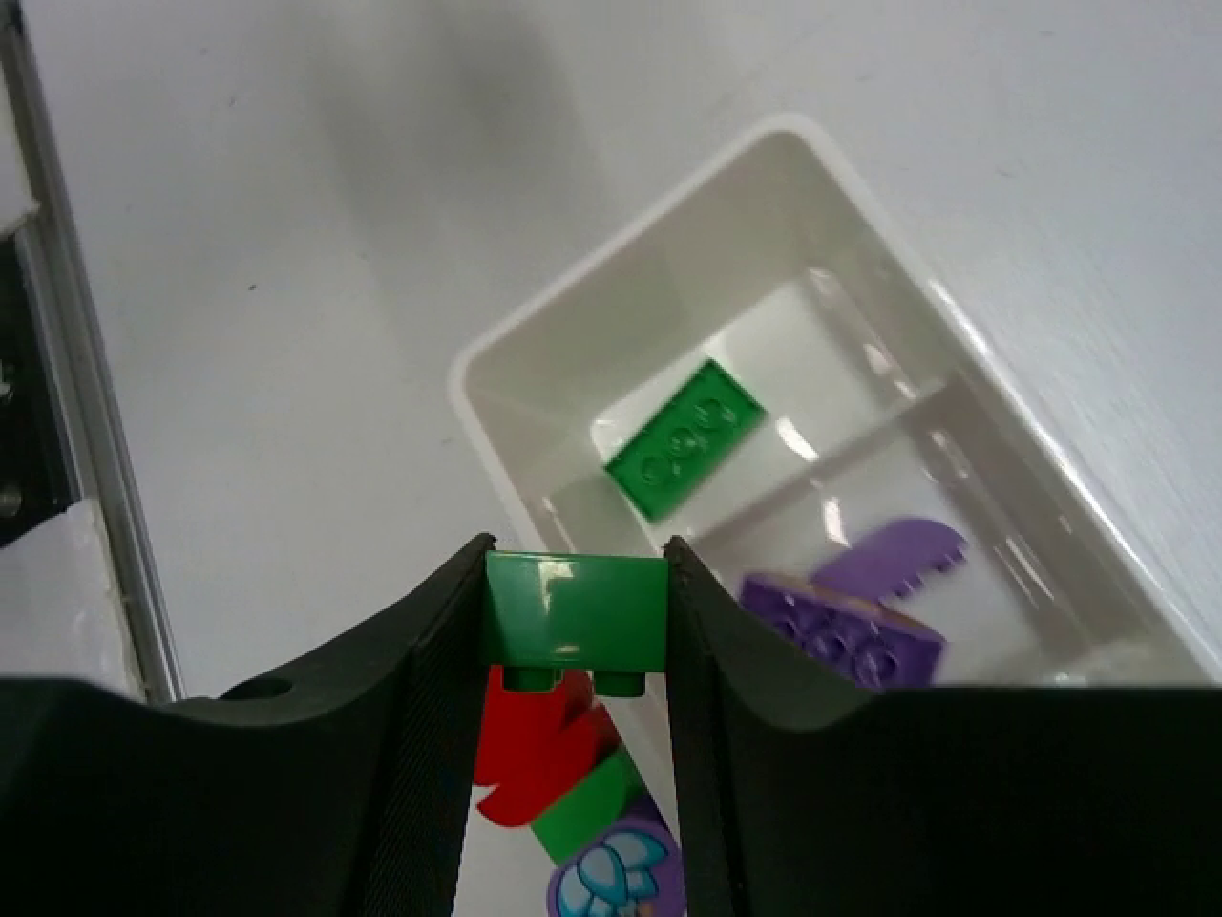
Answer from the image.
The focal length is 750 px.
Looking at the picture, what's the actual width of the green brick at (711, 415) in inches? 1.3
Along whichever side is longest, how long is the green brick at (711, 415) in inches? 2.5
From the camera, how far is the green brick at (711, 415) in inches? 11.8
